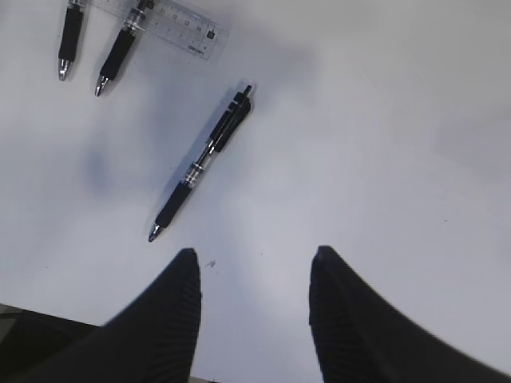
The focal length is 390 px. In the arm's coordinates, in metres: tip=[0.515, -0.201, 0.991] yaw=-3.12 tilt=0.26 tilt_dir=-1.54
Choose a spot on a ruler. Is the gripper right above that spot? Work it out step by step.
Ruler: at (171, 21)
Going straight down, the gripper lands at: (248, 165)
Offset right in the picture ≈ -0.060 m
Offset up in the picture ≈ 0.110 m
Picture right, in the arm's axes = (cos(yaw), sin(yaw)) = (cos(-3.12), sin(-3.12)) = (-1.000, -0.022)
Picture up, in the arm's axes = (-sin(yaw), cos(yaw)) = (0.022, -1.000)
Move = offset right × picture right + offset up × picture up = -0.060 × (-1.000, -0.022) + 0.110 × (0.022, -1.000) = (0.062, -0.109) m
Target = tip + move = (0.515, -0.201) + (0.062, -0.109) = (0.577, -0.310) m
Length of the move = √(0.062² + (-0.109)²) = 0.125 m
Lined up (within 0.02 m)? 0.125 ≥ 0.02, so no
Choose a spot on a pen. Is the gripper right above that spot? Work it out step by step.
Pen: at (240, 107)
Going straight down, the gripper lands at: (248, 165)
Offset right in the picture ≈ -0.007 m
Offset up in the picture ≈ 0.047 m
Picture right, in the arm's axes = (cos(yaw), sin(yaw)) = (cos(-3.12), sin(-3.12)) = (-1.000, -0.022)
Picture up, in the arm's axes = (-sin(yaw), cos(yaw)) = (0.022, -1.000)
Move = offset right × picture right + offset up × picture up = -0.007 × (-1.000, -0.022) + 0.047 × (0.022, -1.000) = (0.008, -0.047) m
Target = tip + move = (0.515, -0.201) + (0.008, -0.047) = (0.523, -0.248) m
Length of the move = √(0.008² + (-0.047)²) = 0.048 m
Lined up (within 0.02 m)? 0.048 ≥ 0.02, so no
